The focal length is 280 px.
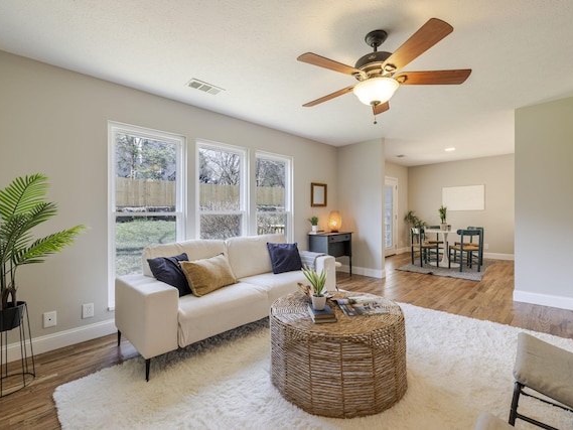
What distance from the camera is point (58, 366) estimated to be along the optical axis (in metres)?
2.30

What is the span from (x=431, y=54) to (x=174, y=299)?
2.94 metres

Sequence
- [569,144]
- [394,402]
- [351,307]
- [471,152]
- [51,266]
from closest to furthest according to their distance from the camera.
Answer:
1. [394,402]
2. [351,307]
3. [51,266]
4. [569,144]
5. [471,152]

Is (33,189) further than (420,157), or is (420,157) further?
(420,157)

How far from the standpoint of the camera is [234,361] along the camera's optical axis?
227 centimetres

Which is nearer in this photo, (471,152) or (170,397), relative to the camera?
(170,397)

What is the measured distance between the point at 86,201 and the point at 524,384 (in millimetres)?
3568

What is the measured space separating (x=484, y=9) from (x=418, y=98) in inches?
57.6

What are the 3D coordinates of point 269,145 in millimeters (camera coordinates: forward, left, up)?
(4422, 265, 1113)

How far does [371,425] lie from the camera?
1.53 meters

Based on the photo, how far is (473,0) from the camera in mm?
1719

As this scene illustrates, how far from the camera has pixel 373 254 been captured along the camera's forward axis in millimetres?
5078

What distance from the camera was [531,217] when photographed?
11.4ft

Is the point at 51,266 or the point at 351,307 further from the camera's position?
the point at 51,266

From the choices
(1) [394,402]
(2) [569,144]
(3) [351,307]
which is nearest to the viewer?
(1) [394,402]

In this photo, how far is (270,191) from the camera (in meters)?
4.53

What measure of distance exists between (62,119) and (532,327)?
5.08 meters

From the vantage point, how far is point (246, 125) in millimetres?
4096

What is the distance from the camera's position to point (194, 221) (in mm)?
3538

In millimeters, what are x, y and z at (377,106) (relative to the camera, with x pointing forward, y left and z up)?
(2308, -773, 921)

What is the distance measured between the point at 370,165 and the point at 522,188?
2.29 meters

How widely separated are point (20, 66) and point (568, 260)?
19.9 feet

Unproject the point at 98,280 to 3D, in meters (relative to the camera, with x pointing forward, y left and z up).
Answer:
(2.81, 1.87, -0.65)
